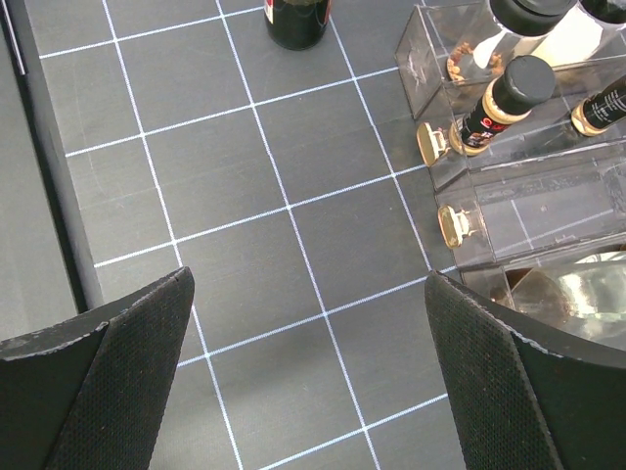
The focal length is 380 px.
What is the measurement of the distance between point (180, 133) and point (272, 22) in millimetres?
139

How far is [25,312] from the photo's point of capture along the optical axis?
0.318 m

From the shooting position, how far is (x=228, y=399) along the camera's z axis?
32.5 cm

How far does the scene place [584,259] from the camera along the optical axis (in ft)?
1.200

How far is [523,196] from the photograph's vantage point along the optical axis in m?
0.387

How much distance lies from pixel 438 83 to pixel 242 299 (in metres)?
0.255

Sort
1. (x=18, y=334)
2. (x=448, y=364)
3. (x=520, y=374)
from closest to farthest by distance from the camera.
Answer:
(x=520, y=374), (x=448, y=364), (x=18, y=334)

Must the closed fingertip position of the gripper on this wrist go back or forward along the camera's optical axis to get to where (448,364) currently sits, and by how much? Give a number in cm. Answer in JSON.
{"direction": "back", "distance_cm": 2.3}

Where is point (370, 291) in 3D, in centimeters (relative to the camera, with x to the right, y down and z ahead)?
(5.1, 5.2, 35.4)

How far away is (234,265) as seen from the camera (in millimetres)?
346

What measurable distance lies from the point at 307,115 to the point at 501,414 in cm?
33.6

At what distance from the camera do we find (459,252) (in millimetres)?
356

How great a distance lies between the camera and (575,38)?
34.8 cm

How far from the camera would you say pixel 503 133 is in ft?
1.308

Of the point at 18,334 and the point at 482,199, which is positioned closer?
the point at 18,334

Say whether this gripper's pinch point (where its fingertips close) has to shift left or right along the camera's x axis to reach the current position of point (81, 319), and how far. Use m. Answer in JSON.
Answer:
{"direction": "left", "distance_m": 0.055}

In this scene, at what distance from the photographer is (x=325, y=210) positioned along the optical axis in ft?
1.195

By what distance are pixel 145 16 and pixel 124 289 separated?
27.3 centimetres

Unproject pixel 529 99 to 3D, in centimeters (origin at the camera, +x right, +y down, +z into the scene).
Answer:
(16.3, -10.2, 28.7)

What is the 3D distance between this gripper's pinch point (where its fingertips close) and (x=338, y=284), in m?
0.206

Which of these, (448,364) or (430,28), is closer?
(448,364)

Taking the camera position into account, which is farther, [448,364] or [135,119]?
[135,119]

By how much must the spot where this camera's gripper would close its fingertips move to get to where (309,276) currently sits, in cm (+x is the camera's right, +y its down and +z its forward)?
(-0.2, 2.0, 20.2)

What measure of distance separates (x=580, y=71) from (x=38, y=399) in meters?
0.470

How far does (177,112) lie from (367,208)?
20.5cm

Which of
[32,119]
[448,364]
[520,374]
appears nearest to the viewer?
[520,374]

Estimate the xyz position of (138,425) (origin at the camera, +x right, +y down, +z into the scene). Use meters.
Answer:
(-0.049, 0.053, 0.105)
